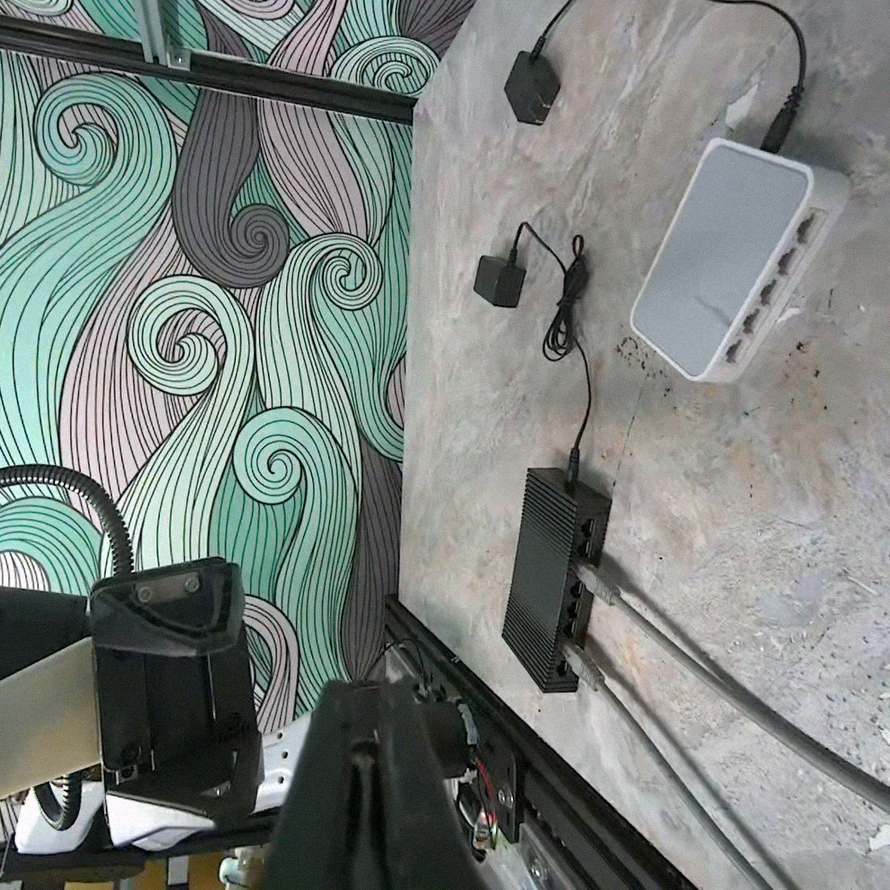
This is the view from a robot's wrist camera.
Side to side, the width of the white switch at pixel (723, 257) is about 0.071 meters.
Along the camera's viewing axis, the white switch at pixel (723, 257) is 0.275 meters out.
